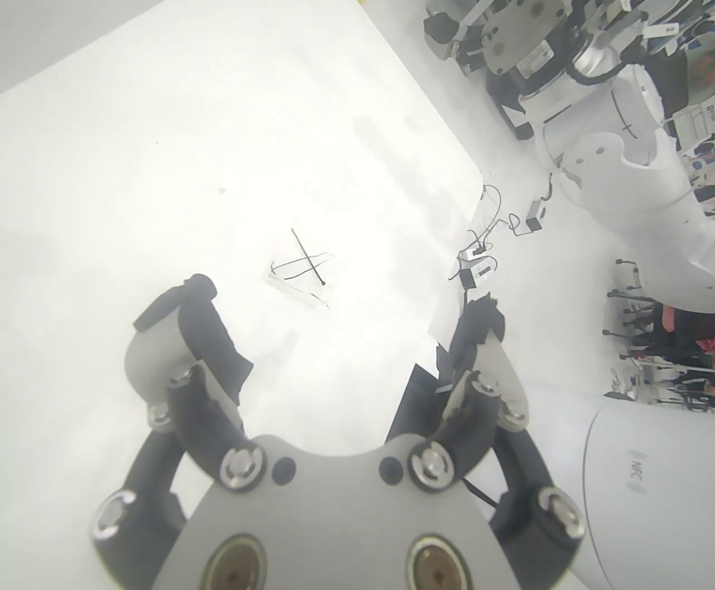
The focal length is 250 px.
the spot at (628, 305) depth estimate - 311 cm
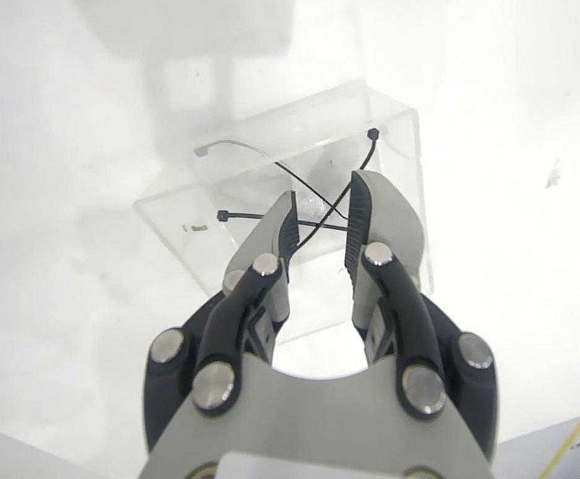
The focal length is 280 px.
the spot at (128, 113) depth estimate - 11 cm
